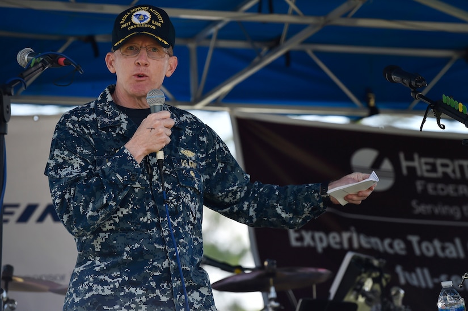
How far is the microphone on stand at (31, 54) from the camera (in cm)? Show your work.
Edge pixels: (17, 62), (70, 59)
Real size ≈ 21.4 cm
Size in pixels = √((70 − 17)² + (62 − 59)²) = 53 px
Focal length ≈ 1340 px
Distance = focal length × real size / size in pixels = 1340 × 21.4 / 53 = 541.1 cm
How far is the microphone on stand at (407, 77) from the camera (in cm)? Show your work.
Edge pixels: (383, 70), (427, 85)
Real size ≈ 17.4 cm
Size in pixels = √((427 − 383)² + (85 − 70)²) = 46 px
Distance = focal length × real size / size in pixels = 1340 × 17.4 / 46 = 506.9 cm
